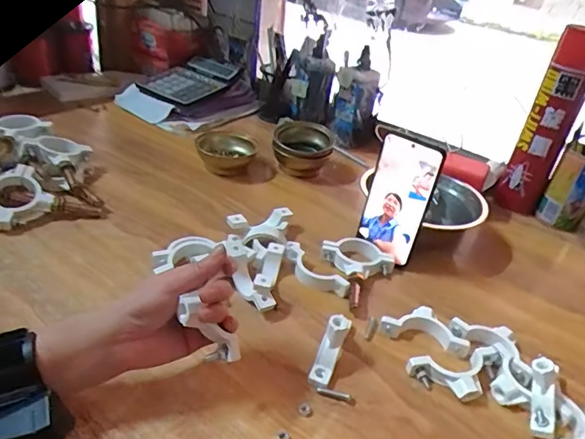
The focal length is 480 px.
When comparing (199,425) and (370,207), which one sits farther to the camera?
(370,207)

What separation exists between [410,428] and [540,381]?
127 mm

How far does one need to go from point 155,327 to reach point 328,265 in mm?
260

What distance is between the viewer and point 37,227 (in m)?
0.57

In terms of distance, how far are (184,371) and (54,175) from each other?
0.37m

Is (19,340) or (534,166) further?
(534,166)

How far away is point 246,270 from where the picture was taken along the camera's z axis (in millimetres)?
563

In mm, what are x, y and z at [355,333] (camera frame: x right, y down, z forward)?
(65, 117, 492)

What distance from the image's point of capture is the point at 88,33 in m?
1.03

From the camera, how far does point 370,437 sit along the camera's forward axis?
398mm

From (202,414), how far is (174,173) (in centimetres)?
43.5

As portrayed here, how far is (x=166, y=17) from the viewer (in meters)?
0.98

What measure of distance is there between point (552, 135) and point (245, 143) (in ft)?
1.52

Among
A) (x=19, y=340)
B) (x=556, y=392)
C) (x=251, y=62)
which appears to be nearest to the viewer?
(x=19, y=340)

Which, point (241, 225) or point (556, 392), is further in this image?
point (241, 225)

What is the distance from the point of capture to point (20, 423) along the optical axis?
31.8 cm

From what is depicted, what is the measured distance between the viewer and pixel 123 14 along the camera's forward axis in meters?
1.00

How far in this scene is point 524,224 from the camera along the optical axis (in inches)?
29.06

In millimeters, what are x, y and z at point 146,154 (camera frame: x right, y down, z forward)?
(-235, -105, 772)

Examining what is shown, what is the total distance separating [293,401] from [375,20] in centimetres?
62.1

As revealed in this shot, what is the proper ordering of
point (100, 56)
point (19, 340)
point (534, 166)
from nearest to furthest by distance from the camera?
point (19, 340) → point (534, 166) → point (100, 56)

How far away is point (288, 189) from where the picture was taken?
742 millimetres

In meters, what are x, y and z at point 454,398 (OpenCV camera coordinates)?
(0.148, 0.164, 0.437)
